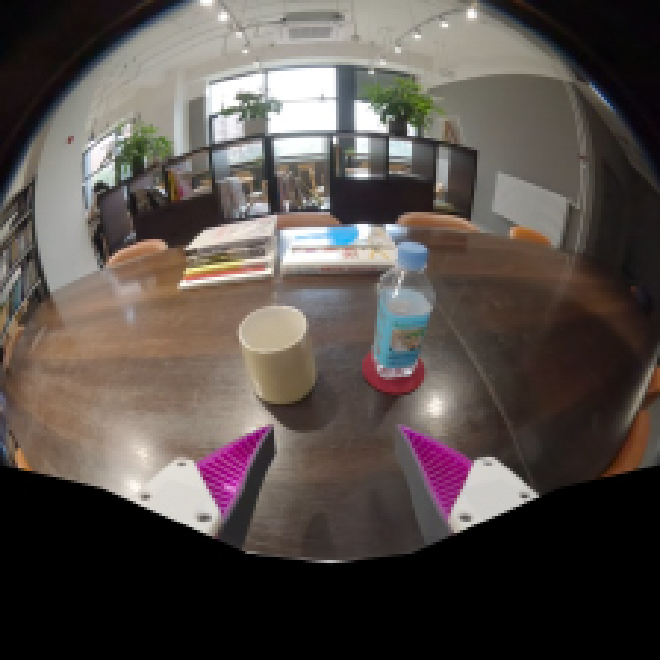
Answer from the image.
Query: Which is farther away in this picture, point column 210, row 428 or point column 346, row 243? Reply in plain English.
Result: Of the two, point column 210, row 428 and point column 346, row 243, the farther is point column 346, row 243.
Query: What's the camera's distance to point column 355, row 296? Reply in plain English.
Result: Measured from the camera, point column 355, row 296 is 495 mm away.
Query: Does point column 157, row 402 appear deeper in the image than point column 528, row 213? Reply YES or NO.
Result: NO
